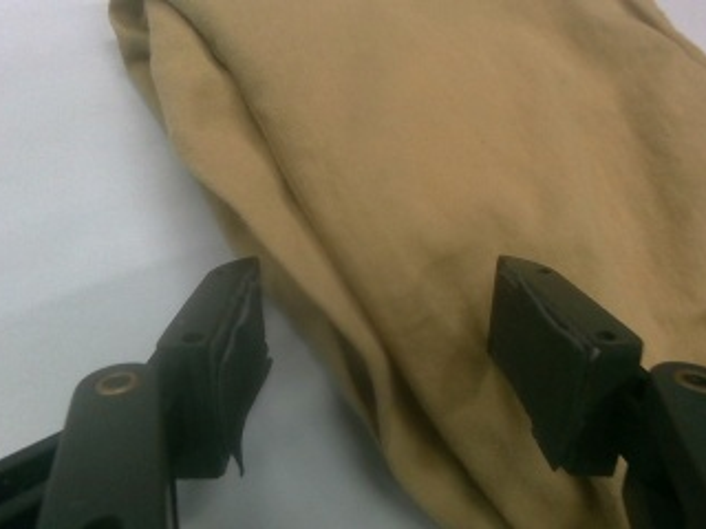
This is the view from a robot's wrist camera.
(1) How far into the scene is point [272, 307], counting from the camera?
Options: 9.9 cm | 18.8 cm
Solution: 9.9 cm
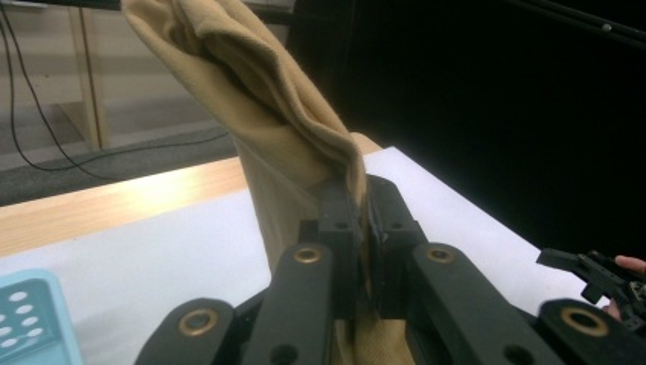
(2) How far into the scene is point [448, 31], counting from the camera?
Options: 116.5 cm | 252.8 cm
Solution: 116.5 cm
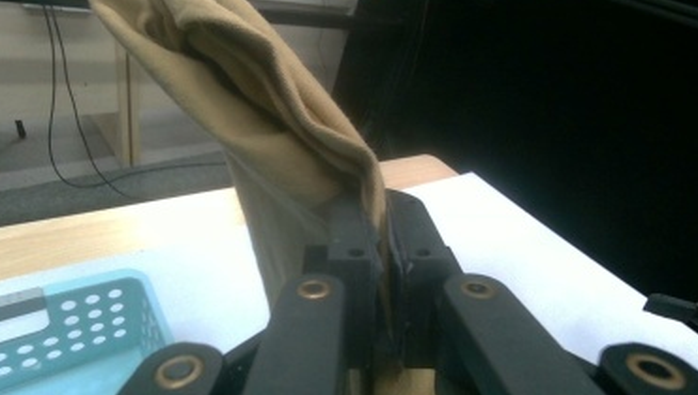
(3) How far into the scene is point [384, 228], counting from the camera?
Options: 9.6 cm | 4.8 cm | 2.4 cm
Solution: 9.6 cm
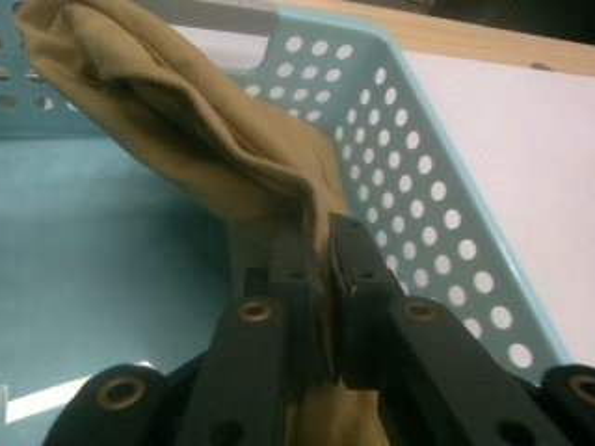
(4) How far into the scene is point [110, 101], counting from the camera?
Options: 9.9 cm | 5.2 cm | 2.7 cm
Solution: 9.9 cm
